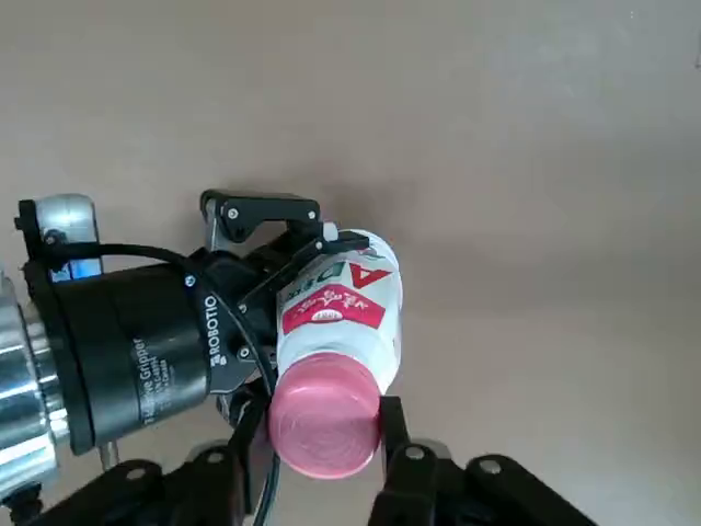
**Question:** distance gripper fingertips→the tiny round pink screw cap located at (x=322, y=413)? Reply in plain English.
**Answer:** Straight-line range from the fingertips to the tiny round pink screw cap located at (x=322, y=413): 14 mm.

